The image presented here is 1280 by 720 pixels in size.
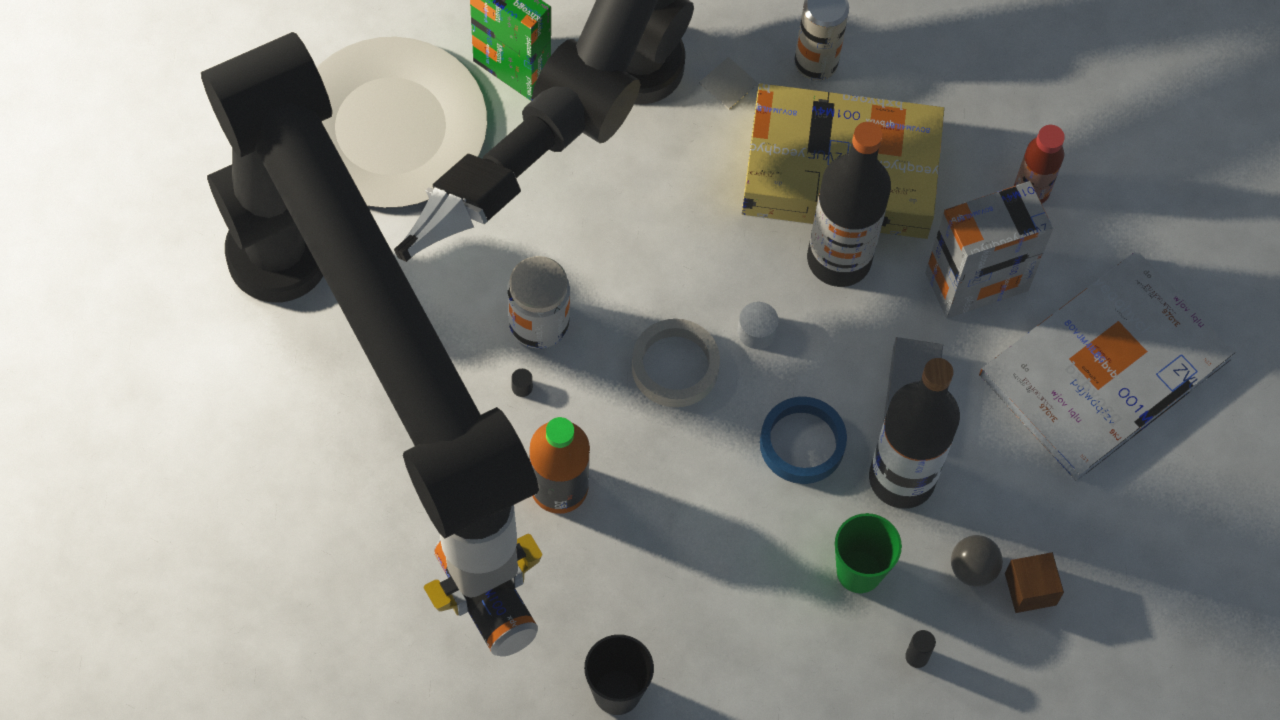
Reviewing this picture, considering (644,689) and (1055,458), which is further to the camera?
(1055,458)

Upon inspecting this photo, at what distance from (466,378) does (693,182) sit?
363mm

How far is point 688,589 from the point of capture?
2.909 m

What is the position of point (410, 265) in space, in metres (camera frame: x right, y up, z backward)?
(-0.265, 0.109, -3.055)

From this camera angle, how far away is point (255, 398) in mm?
2983

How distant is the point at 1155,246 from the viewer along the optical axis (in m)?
3.095

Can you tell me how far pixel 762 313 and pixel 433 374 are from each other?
656 millimetres

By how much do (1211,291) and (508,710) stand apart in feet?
3.124

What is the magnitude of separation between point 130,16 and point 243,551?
0.698 meters

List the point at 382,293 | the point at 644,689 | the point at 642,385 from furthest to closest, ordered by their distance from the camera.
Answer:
the point at 642,385
the point at 644,689
the point at 382,293

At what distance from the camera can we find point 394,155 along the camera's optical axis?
310.6cm

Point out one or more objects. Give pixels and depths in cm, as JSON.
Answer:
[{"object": "cap", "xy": [522, 382], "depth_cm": 297.1}]

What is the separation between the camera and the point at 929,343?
9.862 ft

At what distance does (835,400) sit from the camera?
3.004 meters

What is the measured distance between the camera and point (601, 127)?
285.7cm

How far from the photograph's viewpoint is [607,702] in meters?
2.781

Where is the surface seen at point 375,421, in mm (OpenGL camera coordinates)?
(-297, -69, -2976)

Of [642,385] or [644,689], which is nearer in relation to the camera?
[644,689]
